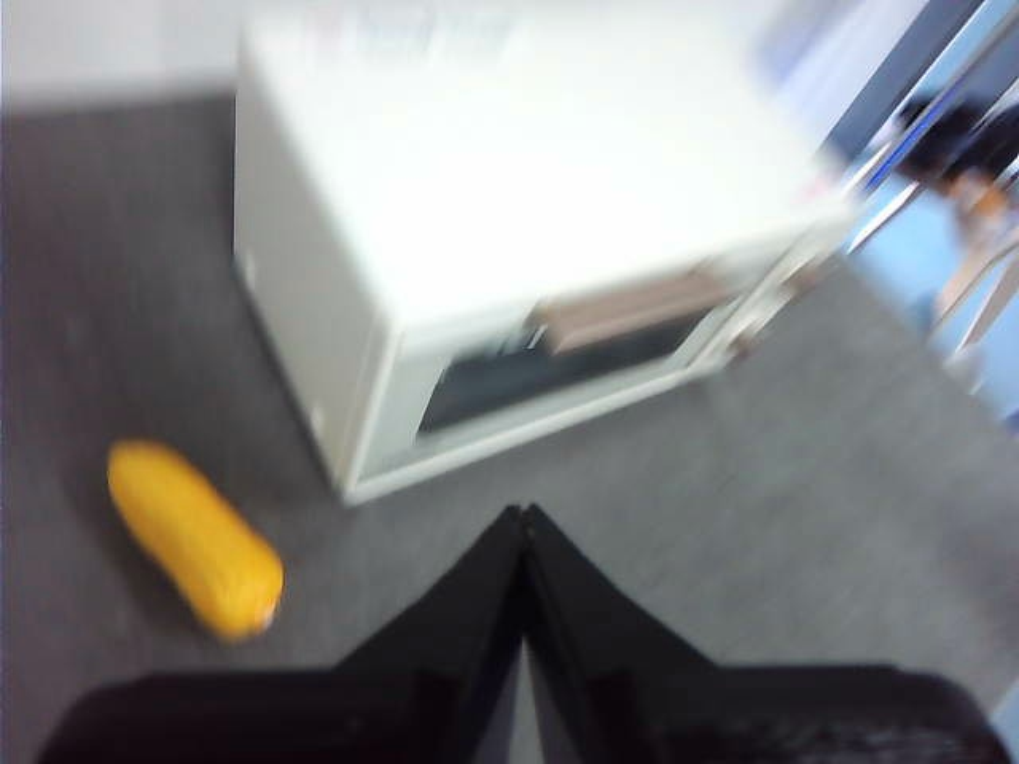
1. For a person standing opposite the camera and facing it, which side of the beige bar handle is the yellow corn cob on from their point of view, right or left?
right
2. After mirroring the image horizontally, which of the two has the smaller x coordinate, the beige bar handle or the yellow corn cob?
the beige bar handle
